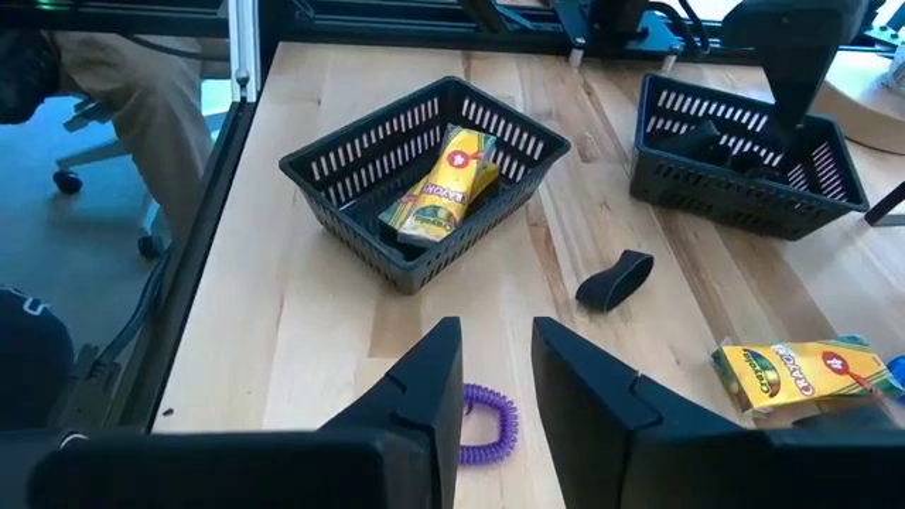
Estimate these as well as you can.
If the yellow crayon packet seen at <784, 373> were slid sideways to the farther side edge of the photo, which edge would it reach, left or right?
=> left
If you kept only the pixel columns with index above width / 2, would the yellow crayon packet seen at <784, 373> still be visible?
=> yes
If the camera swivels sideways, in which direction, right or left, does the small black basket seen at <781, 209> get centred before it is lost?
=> right
